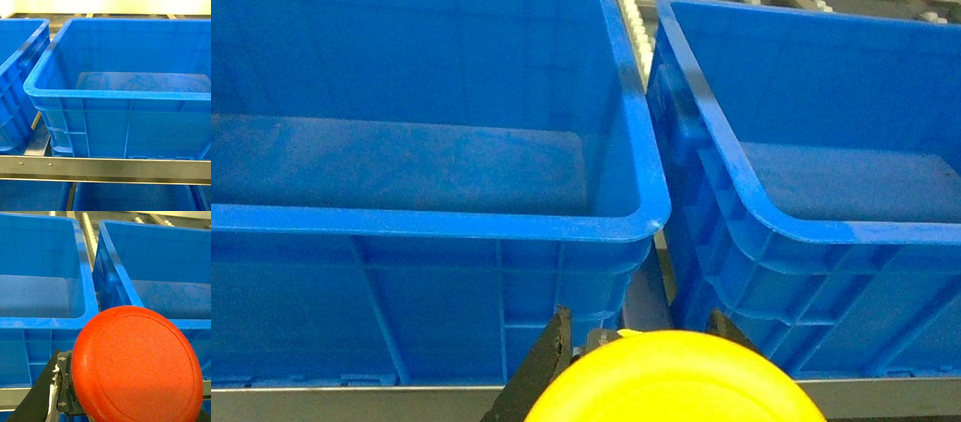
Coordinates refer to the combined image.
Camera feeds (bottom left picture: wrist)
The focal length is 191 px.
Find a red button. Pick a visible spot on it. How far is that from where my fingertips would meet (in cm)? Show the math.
Where the fingertips would meet: pixel (96, 357), depth ≈ 10.0 cm
Red button: pixel (137, 365), depth ≈ 5.4 cm
Forward = object depth - fingertip depth = 5.4 - 10.0 = -4.6 cm
Right of the fingertips ≈ 0.7 cm
Down from the fingertips ≈ -0.8 cm
Total distance = sqrt(forward^2 + right^2 + down^2) = sqrt((-4.6)^2 + 0.7^2 + (-0.8)^2) = 4.7 cm
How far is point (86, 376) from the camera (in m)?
0.063
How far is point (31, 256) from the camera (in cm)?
46.4
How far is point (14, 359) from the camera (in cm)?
23.7
